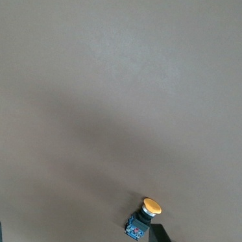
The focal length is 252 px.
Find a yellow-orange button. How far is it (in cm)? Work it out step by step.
Location: (144, 216)
Opposite edges: (129, 236), (155, 201)
Span in the image = √((155 - 129)² + (236 - 201)²) = 44 px
Real span ≈ 8.6 cm
Distance = focal length × real span / span in the image = 252 × 8.6 / 44 = 49.3 cm
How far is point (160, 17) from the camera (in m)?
0.43
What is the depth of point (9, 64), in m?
0.48
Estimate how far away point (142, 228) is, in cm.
48.6
